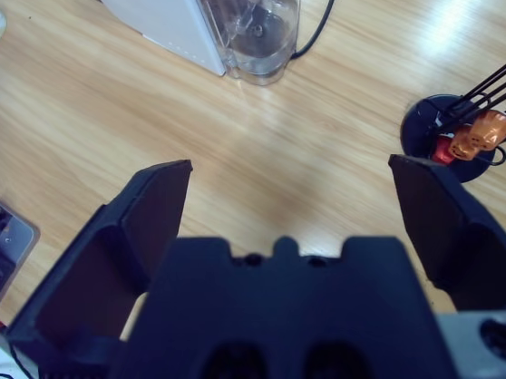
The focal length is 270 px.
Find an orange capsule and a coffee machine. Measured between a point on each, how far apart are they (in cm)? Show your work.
Orange capsule: at (491, 127), depth ~ 23.1 cm
Coffee machine: at (216, 3), depth ~ 22.3 cm
Gap in the image plane ~ 25.6 cm
Depth gap = 23.1 - 22.3 = 0.8 cm
Straight-line distance = sqrt(gap in the image plane**2 + depth gap**2) = sqrt(25.6**2 + 0.8**2) = 25.6 cm
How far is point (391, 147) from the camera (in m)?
0.331
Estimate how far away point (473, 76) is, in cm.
34.6
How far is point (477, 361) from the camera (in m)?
0.041
